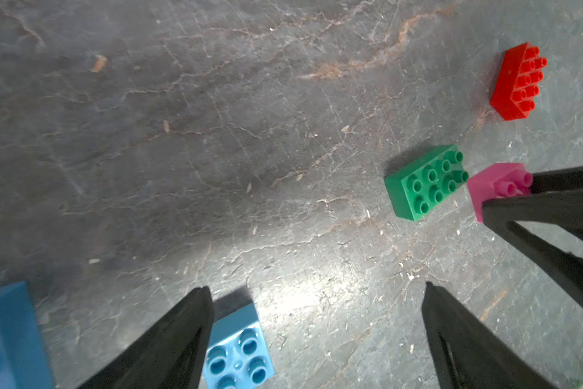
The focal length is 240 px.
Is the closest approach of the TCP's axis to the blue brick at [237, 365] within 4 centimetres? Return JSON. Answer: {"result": false}
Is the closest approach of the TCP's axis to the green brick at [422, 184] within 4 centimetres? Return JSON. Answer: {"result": false}
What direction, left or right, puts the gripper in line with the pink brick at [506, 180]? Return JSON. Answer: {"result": "right"}
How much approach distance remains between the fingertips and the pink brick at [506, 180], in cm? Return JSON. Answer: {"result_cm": 8.1}
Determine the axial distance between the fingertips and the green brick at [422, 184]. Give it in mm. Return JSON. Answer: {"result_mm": 87}
